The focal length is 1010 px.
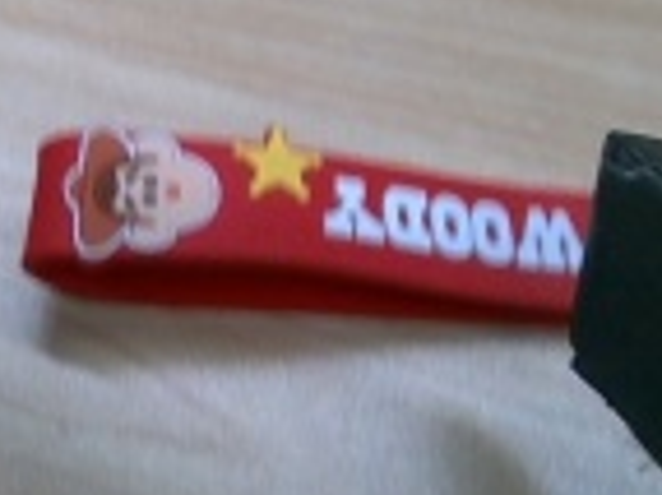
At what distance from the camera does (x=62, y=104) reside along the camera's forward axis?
137 mm

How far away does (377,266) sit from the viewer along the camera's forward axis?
0.387 ft

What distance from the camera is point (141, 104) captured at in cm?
13.9

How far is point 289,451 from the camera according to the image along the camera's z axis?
0.381 ft

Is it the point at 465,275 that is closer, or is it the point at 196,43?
the point at 465,275

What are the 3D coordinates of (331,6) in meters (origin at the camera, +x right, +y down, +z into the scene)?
(0.000, -0.036, 0.153)

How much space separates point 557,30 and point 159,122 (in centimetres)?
6.1

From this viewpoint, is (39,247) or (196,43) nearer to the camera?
(39,247)

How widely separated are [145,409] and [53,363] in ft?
0.041

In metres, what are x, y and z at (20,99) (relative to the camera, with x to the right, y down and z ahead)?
(-0.044, -0.021, 0.137)

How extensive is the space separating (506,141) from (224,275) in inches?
1.74

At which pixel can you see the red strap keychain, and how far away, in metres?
(317, 224), 0.117 metres

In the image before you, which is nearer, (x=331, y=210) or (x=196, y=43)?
(x=331, y=210)

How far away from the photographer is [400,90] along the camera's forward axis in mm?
146

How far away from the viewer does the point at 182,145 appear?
0.116 m

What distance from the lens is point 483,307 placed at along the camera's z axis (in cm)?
12.9

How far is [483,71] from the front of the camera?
14.9cm

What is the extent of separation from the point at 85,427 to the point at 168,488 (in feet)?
0.038
